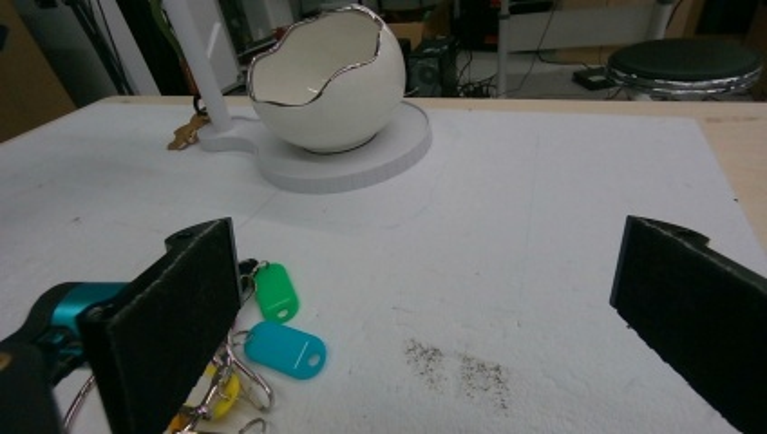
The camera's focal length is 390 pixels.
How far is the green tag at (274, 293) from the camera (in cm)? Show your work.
Physical size ≈ 2.1 cm
Edges: (257, 301), (292, 286)
Apparent size = √((292 - 257)² + (301 - 286)²) = 38 px
Distance = focal length × physical size / apparent size = 390 × 2.1 / 38 = 21.6 cm
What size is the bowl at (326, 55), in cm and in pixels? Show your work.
Physical size ≈ 12.4 cm
Edges: (271, 133), (390, 32)
Apparent size = √((390 - 271)² + (133 - 32)²) = 156 px
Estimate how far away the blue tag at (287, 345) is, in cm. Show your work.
Physical size ≈ 2.0 cm
Edges: (278, 369), (294, 329)
Apparent size = √((294 - 278)² + (369 - 329)²) = 43 px
Distance = focal length × physical size / apparent size = 390 × 2.0 / 43 = 18.1 cm
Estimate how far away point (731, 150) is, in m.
0.298
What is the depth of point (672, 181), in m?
0.272
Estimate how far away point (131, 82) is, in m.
1.386
